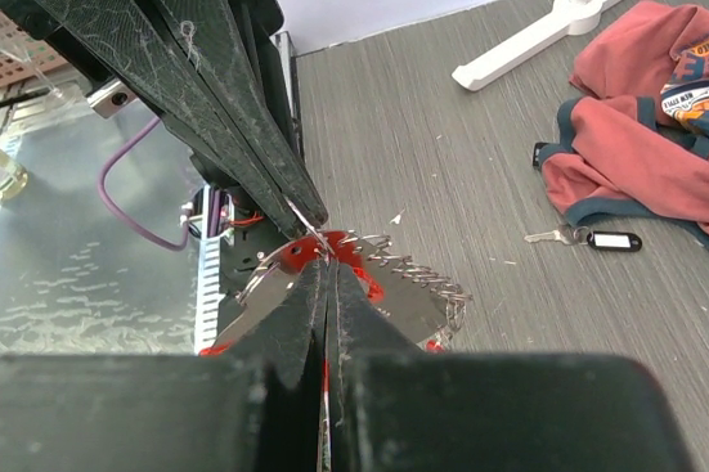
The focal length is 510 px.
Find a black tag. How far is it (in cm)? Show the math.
Pixel: (604, 241)
Opposite edges: (586, 240), (641, 242)
Size in pixels = sqrt((641 - 586)^2 + (242 - 240)^2) = 55 px
Actual size ≈ 4.9 cm
Distance from the camera = focal length * actual size / size in pixels = 510 * 4.9 / 55 = 45.4 cm
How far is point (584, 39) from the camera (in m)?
0.628
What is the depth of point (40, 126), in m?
0.830
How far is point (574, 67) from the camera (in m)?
0.572
